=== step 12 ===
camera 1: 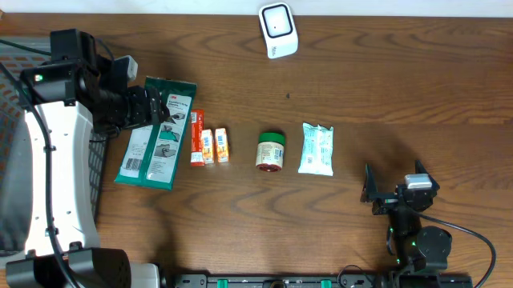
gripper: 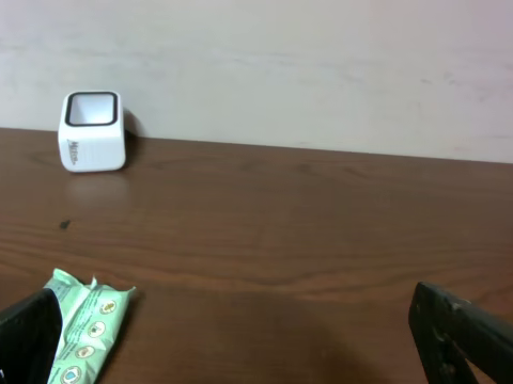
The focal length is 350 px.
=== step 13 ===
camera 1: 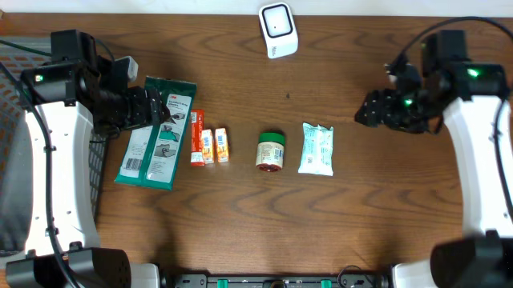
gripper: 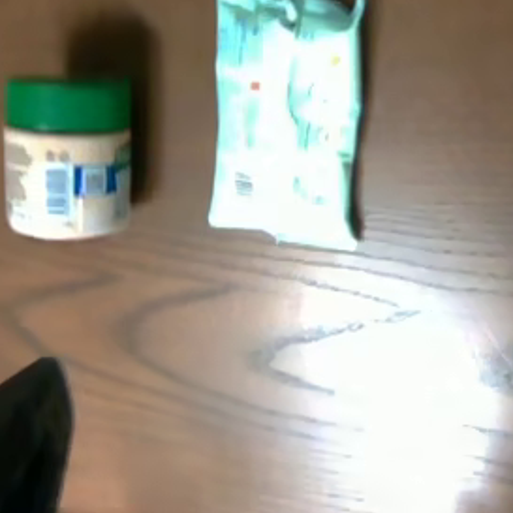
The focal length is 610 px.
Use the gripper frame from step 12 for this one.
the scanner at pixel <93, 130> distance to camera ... 47.8 cm
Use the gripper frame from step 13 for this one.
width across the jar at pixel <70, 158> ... 6.3 cm
